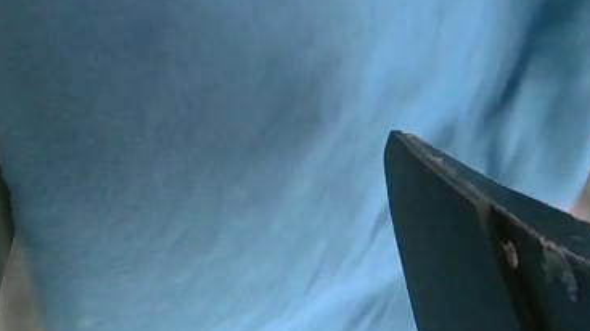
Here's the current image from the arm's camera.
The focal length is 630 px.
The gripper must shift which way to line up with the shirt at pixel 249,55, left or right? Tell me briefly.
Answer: Right, as far as I can tell.
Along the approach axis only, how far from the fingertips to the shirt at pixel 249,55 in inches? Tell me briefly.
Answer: Something like 0.8 inches.
